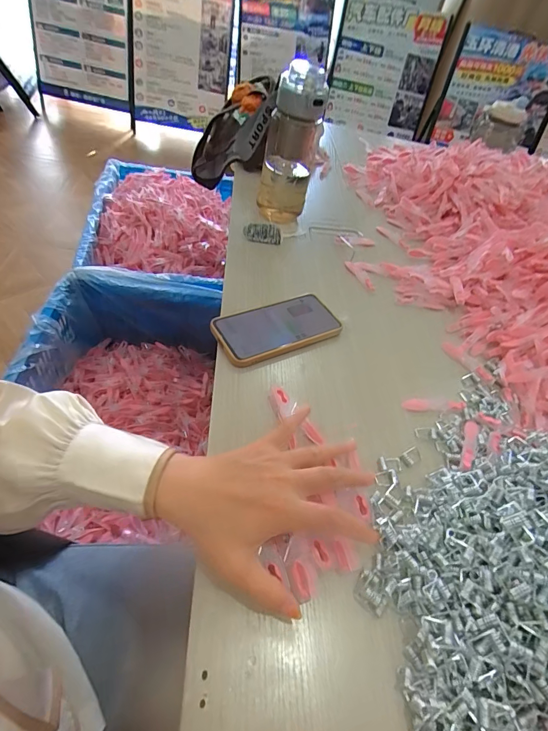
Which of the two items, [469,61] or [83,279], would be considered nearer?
[83,279]

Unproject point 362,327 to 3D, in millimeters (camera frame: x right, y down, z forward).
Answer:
(119, -52, 520)

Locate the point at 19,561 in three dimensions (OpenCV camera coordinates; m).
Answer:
(-0.280, 0.216, 0.426)

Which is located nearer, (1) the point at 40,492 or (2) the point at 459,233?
(1) the point at 40,492

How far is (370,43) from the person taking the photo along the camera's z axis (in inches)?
84.40

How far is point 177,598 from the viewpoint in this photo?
444 millimetres

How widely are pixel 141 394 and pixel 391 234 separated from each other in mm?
682

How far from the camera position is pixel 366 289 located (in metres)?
0.57

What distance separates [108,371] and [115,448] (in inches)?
29.91

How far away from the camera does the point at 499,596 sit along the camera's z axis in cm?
29.4

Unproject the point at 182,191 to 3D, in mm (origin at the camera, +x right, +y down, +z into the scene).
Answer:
(-296, -562, 1251)

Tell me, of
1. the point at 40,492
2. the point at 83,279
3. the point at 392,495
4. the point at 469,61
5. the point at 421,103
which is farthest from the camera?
the point at 421,103

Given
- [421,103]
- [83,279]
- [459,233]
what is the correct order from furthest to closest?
[421,103] → [83,279] → [459,233]

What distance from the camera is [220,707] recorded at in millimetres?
249

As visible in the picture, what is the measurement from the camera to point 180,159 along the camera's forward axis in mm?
2497

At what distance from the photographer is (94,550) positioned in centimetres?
48.5

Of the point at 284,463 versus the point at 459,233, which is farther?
the point at 459,233

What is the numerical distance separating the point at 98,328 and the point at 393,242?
0.78 meters

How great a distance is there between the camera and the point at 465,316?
560 mm

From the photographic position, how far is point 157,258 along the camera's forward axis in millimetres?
1080

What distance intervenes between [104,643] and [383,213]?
0.79 m

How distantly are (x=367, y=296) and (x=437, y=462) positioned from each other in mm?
261

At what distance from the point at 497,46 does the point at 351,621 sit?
9.110 ft
